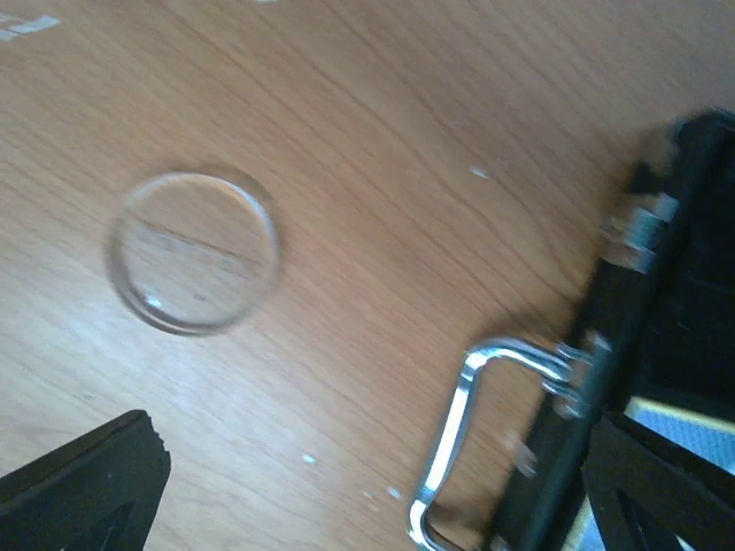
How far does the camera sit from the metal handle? 170 mm.
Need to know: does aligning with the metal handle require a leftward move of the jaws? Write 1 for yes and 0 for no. 0
